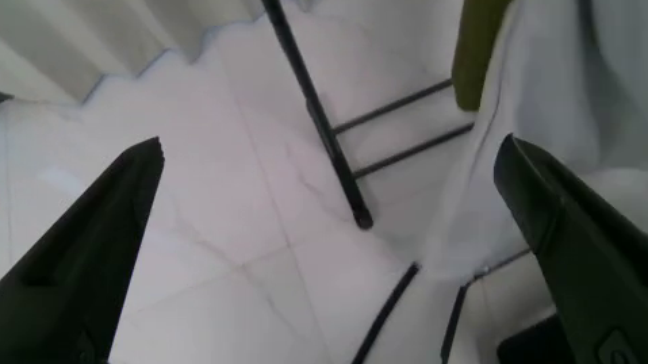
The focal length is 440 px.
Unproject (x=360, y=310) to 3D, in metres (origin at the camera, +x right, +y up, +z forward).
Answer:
(0.083, -0.296, 1.036)

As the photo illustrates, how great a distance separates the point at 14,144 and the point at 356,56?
1.16m

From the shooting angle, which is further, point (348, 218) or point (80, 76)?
point (80, 76)

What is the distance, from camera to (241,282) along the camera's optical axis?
1104 mm

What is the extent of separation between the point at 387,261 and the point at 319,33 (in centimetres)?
72.3

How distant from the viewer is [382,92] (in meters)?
1.23

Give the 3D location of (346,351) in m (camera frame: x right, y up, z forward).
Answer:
(0.050, -0.378, 1.006)

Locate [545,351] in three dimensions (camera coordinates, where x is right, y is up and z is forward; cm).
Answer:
(35.0, -26.7, 72.9)

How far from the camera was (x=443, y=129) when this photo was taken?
1161mm

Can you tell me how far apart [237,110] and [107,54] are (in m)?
0.45

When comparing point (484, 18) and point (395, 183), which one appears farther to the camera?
point (395, 183)

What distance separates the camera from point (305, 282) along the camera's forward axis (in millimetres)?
1079

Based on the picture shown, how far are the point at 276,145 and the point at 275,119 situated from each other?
83 mm

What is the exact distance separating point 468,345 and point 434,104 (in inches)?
25.57

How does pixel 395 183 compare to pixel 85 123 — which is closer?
pixel 395 183

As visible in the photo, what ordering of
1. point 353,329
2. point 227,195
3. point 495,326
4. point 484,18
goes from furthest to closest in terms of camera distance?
point 227,195 > point 353,329 > point 495,326 > point 484,18

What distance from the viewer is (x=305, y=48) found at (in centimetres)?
132.8

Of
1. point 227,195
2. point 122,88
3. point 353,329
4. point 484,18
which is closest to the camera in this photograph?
point 484,18

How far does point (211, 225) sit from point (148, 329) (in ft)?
0.99

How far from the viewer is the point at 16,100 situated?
4.714ft

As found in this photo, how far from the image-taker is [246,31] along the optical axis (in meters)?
1.39

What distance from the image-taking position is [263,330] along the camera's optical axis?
1.05 m

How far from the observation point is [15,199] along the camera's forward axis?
4.281 feet
